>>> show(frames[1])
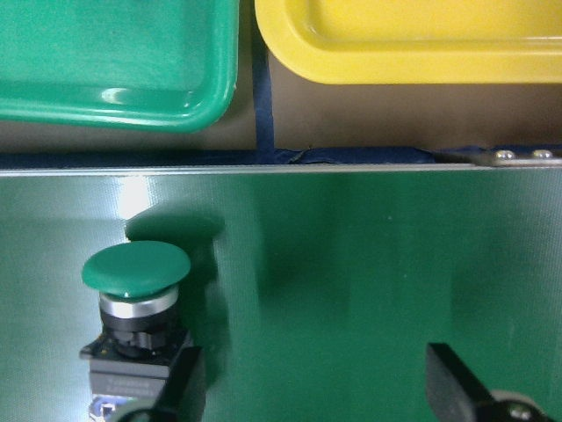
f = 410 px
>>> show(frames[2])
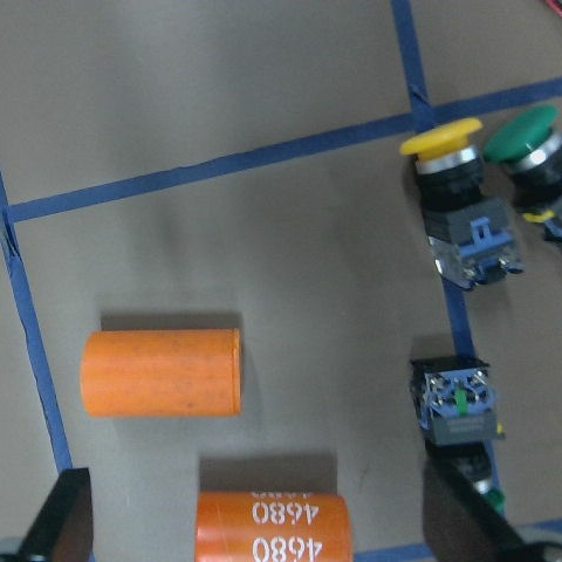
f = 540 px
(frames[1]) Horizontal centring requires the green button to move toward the right.
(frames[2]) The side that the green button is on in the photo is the right.
